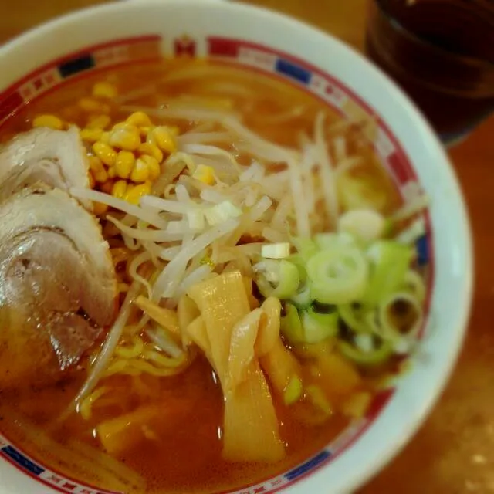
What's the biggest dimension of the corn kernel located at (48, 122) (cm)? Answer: 1.1
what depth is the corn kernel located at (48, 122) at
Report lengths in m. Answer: 0.317
